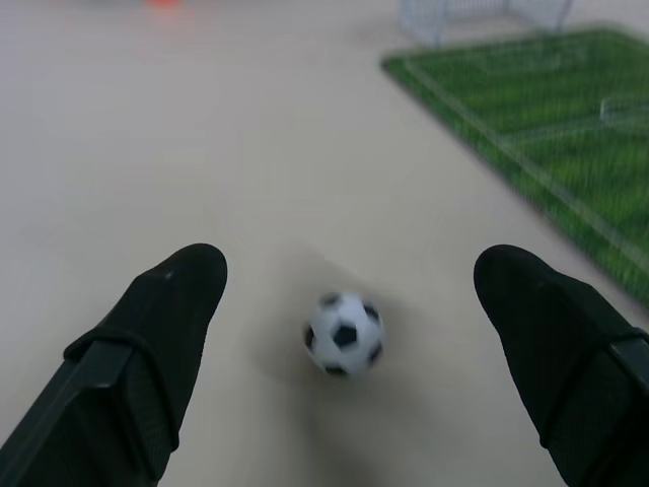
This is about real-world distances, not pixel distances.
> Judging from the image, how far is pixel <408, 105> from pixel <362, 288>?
14.1cm.
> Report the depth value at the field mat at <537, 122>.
21.4cm.
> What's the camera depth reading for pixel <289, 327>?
12.5cm.
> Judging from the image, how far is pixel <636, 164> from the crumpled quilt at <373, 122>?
I can't spot any crumpled quilt.
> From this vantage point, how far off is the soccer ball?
11.1cm.
